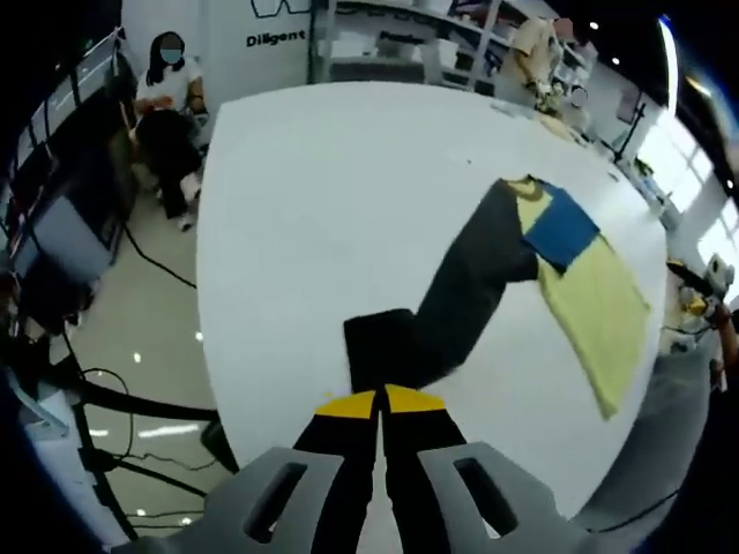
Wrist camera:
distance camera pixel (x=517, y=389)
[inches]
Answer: 8.0 in
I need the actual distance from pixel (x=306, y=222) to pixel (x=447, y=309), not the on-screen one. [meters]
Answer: 0.193 m
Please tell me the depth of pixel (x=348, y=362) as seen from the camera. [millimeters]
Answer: 207 mm
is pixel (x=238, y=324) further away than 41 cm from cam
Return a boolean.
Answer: False
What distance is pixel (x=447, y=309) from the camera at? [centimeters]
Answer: 24.2 cm
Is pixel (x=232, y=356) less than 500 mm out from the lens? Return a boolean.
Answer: True
